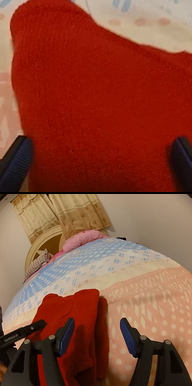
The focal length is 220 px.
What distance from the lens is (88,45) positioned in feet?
0.470

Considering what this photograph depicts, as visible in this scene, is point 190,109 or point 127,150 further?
point 190,109

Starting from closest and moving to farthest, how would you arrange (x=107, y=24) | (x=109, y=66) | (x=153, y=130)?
1. (x=153, y=130)
2. (x=109, y=66)
3. (x=107, y=24)

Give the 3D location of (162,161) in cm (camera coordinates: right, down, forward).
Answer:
(3.4, 3.4, 10.5)

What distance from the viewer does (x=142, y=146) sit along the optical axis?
0.359 ft

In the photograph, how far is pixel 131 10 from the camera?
247 millimetres

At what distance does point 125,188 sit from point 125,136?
0.028 meters

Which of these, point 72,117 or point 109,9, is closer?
point 72,117

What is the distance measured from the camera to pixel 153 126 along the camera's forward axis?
0.397ft

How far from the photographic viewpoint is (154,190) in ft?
0.305

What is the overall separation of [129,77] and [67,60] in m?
0.041

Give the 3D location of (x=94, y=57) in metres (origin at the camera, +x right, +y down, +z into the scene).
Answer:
(-0.001, -0.025, 0.140)

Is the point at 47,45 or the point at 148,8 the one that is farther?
the point at 148,8

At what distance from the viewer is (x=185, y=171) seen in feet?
0.302

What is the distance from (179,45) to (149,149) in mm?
174

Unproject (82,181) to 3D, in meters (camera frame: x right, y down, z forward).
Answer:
(-0.006, 0.038, 0.094)

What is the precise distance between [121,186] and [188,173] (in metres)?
0.031

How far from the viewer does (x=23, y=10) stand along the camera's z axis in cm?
15.1

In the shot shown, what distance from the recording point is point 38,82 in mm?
122

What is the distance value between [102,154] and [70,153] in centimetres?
1.5

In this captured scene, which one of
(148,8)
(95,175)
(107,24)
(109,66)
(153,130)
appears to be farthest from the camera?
(148,8)

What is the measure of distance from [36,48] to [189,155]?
0.107m

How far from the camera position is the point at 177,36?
25.1 cm
